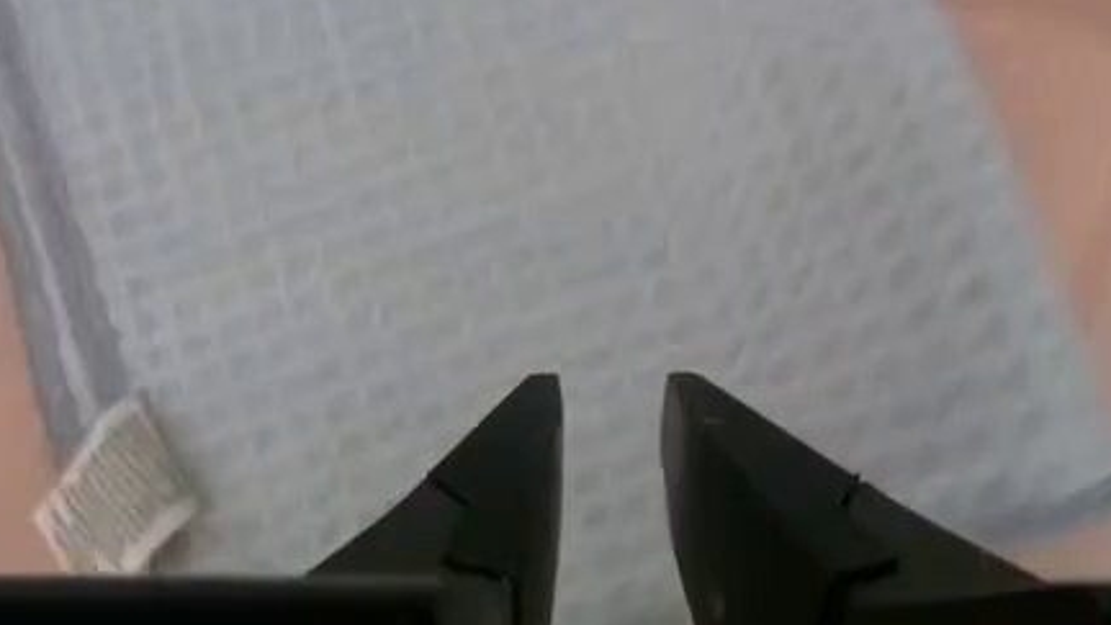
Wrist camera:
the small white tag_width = 3.0cm.
